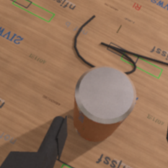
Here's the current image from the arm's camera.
> By what amount is the point at (96,44) deeper than the point at (28,110) in centimeters?
5.4 cm
> Would you say the can @ (102,102) or the point at (152,57) is farther from the camera?
The point at (152,57)
> The point at (131,47) is how far from the can @ (102,102) in centimeters?
20.5 cm
> Give me the range from the camera to the point at (61,36). [centimeters]
40.4 cm
> For this image, determine the depth of the point at (131,47). [centimeters]
40.4 cm
> what is distance of the point at (23,145) to the camera
[centimeters]
32.7 cm
> Distance of the point at (95,35) from the lens in centimeters?
40.9 cm
